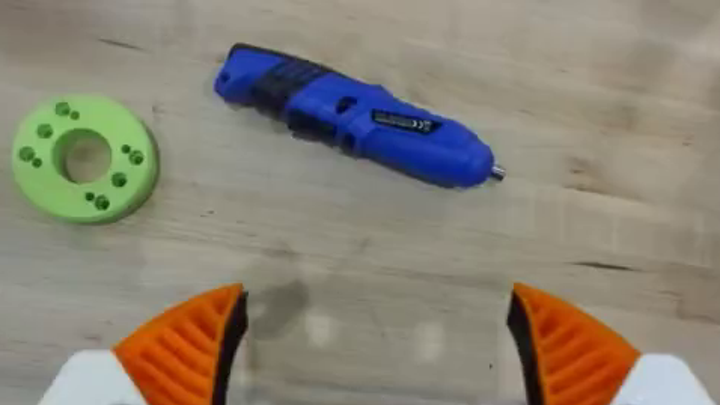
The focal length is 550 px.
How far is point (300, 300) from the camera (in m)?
0.401
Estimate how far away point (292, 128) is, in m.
0.385
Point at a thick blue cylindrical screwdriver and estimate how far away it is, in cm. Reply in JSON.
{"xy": [357, 116], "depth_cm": 37.1}
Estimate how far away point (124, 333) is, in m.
0.381
